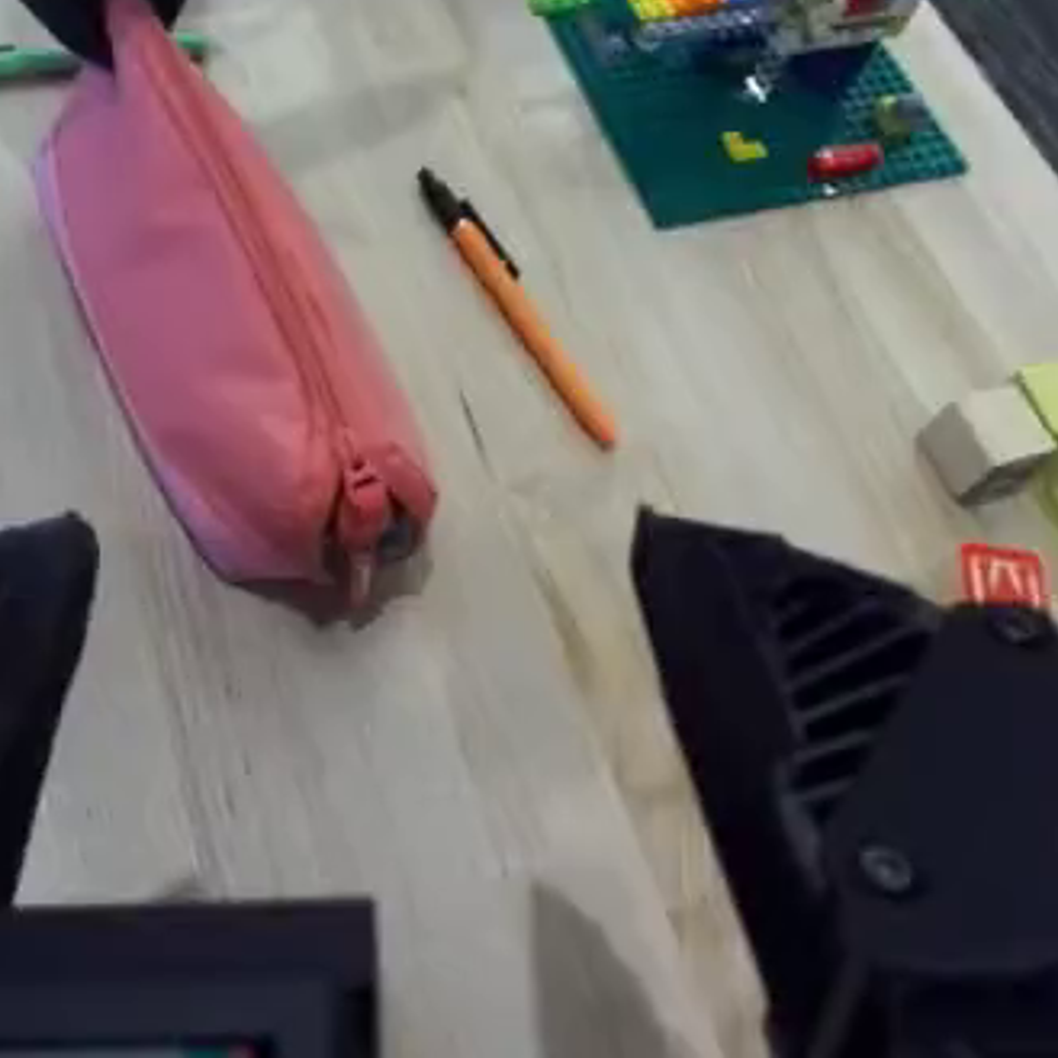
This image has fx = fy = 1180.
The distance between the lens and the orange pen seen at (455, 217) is 49 centimetres.
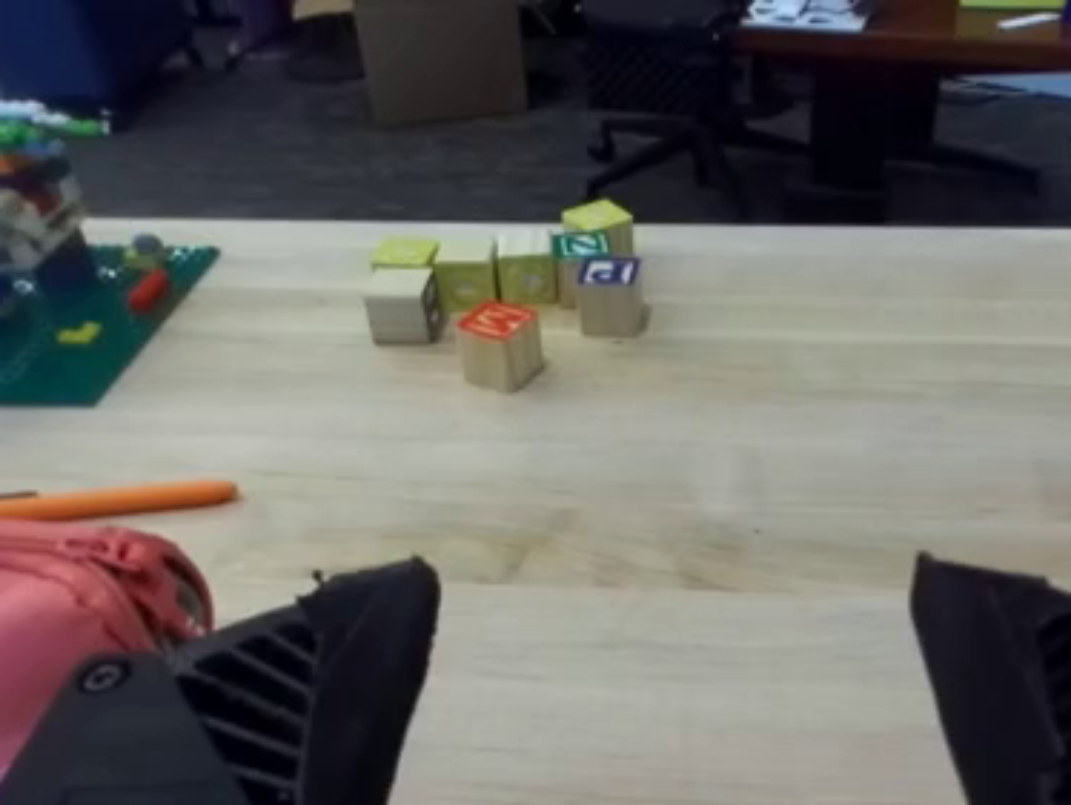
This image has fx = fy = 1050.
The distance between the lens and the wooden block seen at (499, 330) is 49 centimetres.
